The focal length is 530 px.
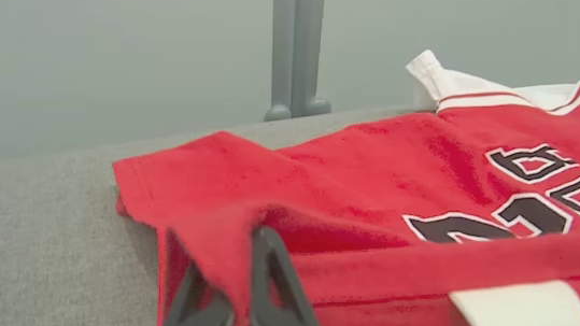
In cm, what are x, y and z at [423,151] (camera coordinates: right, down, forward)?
(8.5, -0.7, 35.3)

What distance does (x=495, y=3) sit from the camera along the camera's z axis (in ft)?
2.72

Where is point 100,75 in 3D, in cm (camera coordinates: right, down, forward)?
(-23.6, -11.0, 64.6)

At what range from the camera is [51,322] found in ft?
0.73

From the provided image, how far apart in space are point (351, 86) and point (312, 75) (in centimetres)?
7.0

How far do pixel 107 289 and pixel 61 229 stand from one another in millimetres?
62

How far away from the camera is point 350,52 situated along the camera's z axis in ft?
2.56

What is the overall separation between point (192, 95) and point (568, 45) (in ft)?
2.06

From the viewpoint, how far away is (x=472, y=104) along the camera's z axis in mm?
405

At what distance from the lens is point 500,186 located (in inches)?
12.57

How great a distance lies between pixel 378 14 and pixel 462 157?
0.47 meters

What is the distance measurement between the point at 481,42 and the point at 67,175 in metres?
0.70

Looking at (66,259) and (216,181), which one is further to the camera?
(216,181)

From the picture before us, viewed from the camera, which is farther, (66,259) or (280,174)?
(280,174)

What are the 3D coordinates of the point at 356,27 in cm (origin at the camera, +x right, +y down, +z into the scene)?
(9.1, -18.7, 76.6)

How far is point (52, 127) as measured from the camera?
0.65 meters

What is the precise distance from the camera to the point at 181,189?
29.7 cm

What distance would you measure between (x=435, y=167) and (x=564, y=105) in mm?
147

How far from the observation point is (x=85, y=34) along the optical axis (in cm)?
61.8

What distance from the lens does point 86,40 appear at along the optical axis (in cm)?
62.0
